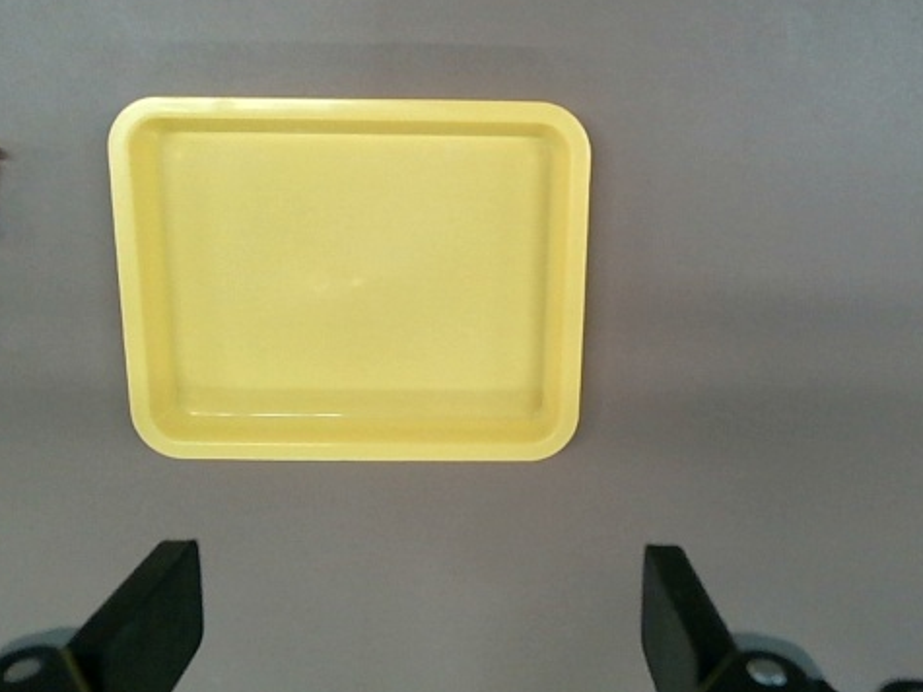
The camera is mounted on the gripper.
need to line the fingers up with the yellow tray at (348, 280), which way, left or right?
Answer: left
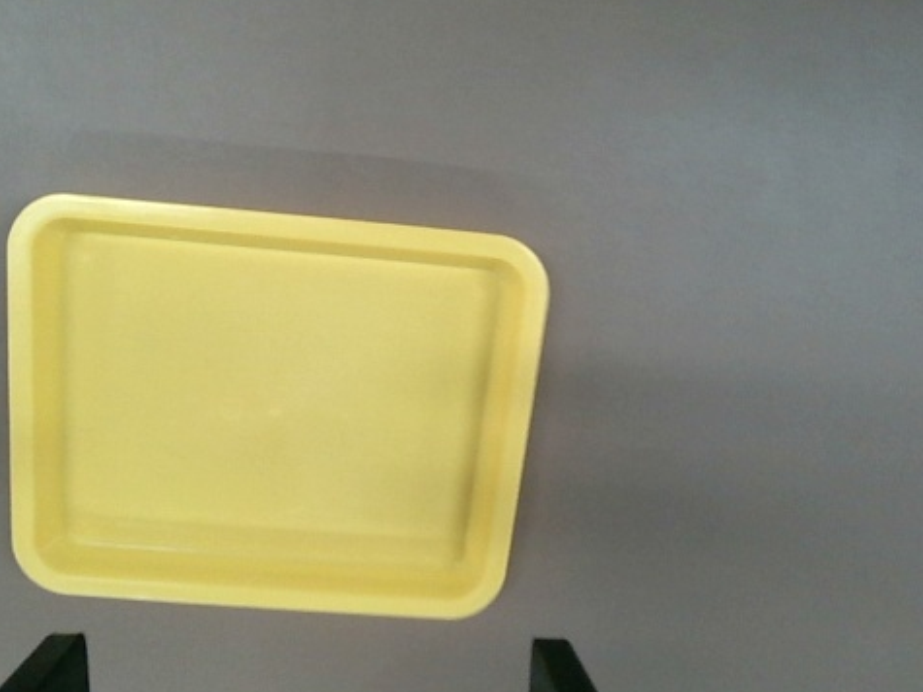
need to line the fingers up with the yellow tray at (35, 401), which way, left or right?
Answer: left
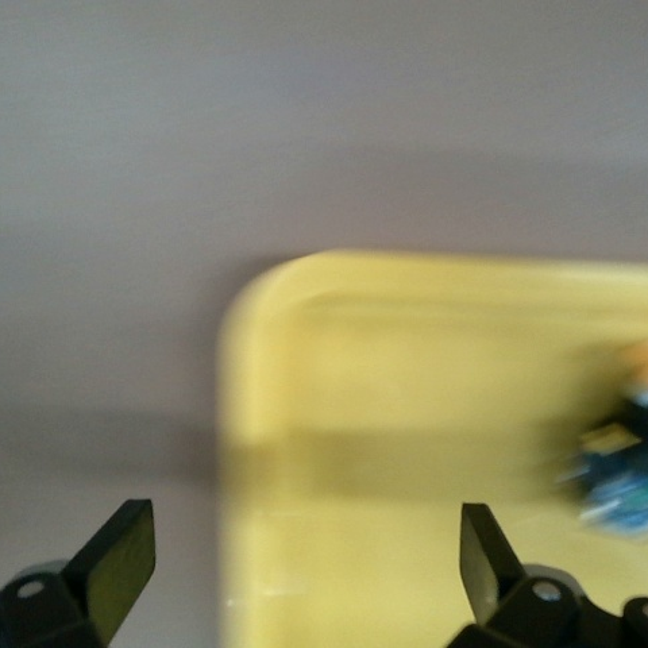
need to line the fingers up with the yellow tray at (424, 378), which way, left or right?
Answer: right
